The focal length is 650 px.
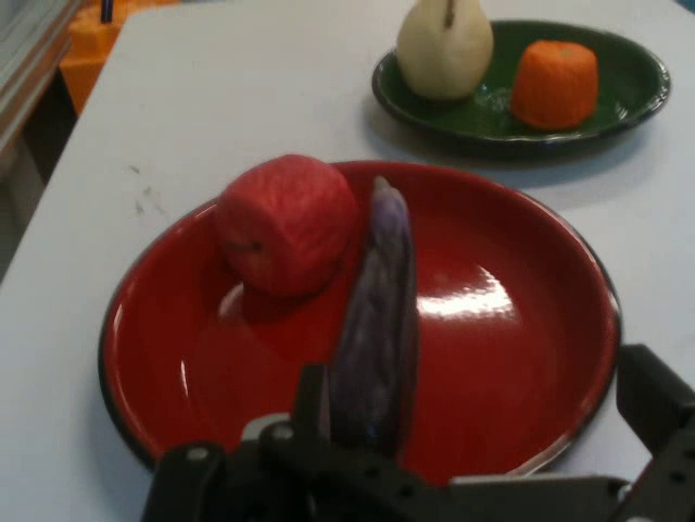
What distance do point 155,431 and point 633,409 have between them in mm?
188

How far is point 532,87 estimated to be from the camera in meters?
0.480

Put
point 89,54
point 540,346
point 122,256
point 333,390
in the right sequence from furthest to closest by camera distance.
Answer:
point 89,54 → point 122,256 → point 540,346 → point 333,390

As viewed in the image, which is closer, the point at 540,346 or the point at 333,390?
the point at 333,390

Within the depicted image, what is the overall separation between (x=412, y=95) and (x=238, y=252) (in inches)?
9.91

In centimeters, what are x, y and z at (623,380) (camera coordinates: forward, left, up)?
(16.6, -6.9, -3.0)

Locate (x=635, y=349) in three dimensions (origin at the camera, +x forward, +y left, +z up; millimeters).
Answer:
(164, -71, -22)

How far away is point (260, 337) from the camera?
13.48 inches

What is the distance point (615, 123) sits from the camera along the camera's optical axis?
1.440 feet

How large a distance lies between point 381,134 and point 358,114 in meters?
0.039

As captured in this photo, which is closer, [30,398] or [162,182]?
[30,398]

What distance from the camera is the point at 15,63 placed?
78.4 cm

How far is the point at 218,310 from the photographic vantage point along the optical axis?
0.357 metres

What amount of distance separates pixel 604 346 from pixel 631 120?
21.9 centimetres

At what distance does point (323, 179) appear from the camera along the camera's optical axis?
13.75 inches

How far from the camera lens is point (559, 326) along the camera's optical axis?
1.065 feet

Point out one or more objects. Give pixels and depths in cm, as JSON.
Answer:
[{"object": "eggplant", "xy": [377, 325], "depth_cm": 29.4}]

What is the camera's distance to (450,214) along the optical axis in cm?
39.6
